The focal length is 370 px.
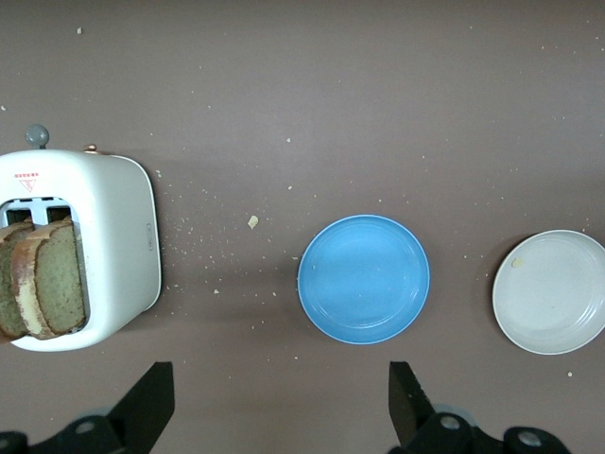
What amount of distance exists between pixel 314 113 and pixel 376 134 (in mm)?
98

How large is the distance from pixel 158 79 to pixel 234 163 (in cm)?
16.0

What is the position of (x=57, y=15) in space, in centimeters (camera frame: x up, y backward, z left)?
(30.1, -50.9, 34.7)

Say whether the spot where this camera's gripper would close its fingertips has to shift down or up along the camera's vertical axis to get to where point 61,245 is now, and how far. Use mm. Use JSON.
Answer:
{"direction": "up", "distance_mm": 48}

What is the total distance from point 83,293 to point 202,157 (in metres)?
0.245

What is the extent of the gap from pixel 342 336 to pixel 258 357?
0.137 meters

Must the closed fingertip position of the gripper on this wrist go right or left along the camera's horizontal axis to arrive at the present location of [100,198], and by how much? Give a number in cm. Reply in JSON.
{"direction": "left", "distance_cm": 21.2}

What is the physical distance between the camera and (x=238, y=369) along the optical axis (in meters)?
0.578

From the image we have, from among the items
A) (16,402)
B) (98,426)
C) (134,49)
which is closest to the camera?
(98,426)

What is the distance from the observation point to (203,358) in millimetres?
574

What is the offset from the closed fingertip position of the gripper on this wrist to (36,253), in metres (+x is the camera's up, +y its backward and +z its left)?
(0.043, -0.159, 0.229)

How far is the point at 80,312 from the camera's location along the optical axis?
1.286 feet

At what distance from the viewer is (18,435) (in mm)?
99

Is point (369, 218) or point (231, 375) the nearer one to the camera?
point (369, 218)

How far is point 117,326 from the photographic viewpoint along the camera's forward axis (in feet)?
1.393

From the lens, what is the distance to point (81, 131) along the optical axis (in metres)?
0.528

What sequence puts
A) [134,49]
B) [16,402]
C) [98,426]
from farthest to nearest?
1. [16,402]
2. [134,49]
3. [98,426]

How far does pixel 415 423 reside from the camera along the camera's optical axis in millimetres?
114

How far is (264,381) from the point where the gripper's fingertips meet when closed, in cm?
45.7

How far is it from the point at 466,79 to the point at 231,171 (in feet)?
1.230

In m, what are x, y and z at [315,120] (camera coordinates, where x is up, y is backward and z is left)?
(0.162, -0.539, -0.014)

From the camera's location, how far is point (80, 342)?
40.0cm

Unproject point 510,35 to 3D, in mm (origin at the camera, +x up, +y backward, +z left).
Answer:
(288, -535, -303)

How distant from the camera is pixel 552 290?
0.576 meters

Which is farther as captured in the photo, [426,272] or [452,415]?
[426,272]

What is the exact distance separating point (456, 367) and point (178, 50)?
645 mm
